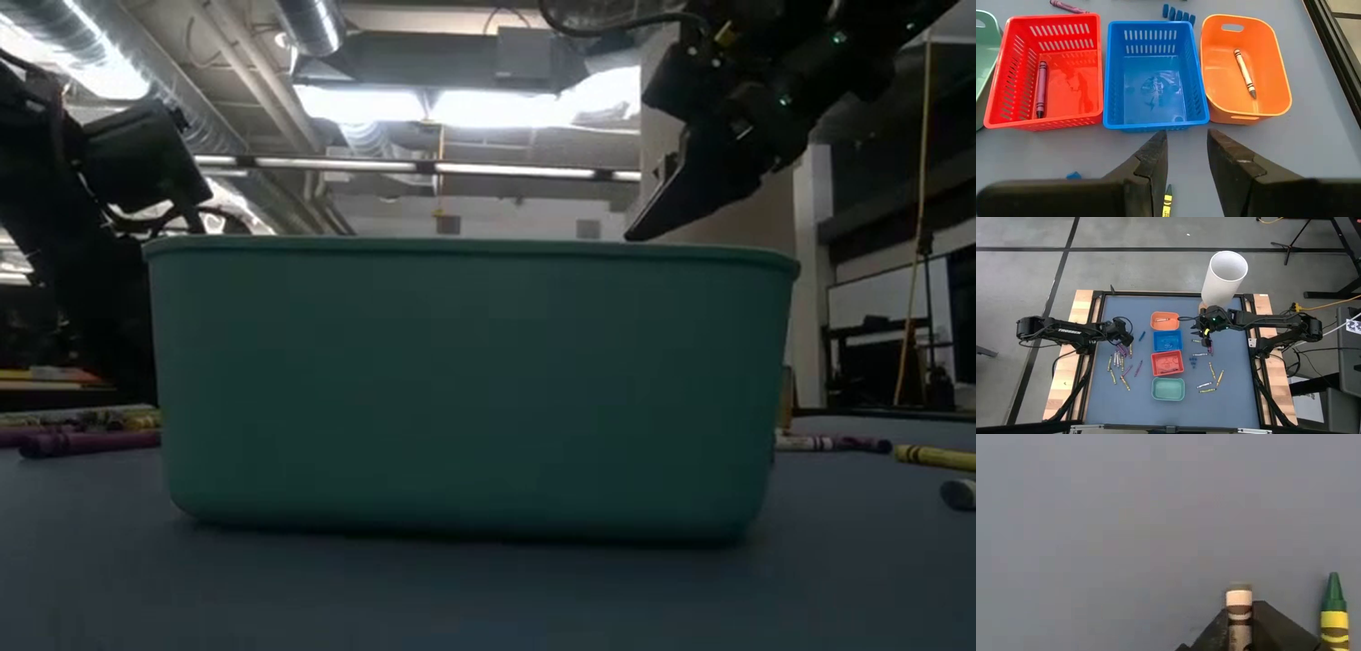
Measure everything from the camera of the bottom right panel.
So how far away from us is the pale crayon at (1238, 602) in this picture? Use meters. 0.096 m
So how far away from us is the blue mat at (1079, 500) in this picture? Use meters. 0.117 m
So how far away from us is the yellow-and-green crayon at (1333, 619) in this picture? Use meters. 0.093 m
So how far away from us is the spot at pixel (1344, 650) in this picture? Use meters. 0.091 m
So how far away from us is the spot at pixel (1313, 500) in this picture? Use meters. 0.111 m
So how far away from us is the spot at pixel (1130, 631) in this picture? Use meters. 0.103 m
